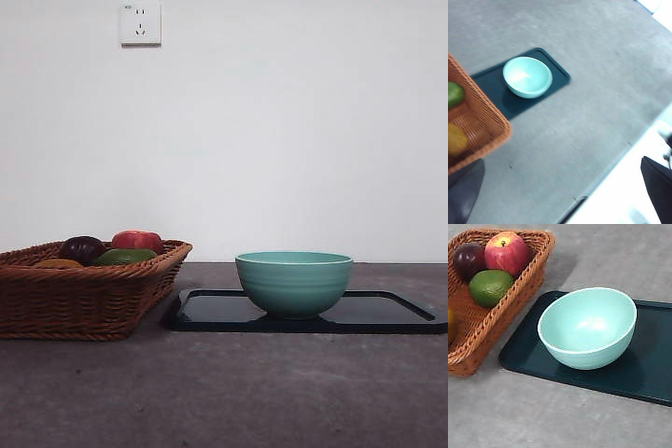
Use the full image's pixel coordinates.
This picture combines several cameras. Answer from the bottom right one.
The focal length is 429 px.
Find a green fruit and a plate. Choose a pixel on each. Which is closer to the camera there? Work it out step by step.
Green fruit: at (490, 286), depth ≈ 63.0 cm
Plate: at (671, 354), depth ≈ 52.5 cm
Comparison: 52.5 < 63.0
Closer: plate
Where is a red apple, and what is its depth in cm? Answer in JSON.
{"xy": [508, 252], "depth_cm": 64.4}
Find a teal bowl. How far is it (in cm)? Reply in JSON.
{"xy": [587, 326], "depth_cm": 57.0}
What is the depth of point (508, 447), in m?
0.503
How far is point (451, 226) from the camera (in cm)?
91.2
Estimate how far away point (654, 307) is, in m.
0.585
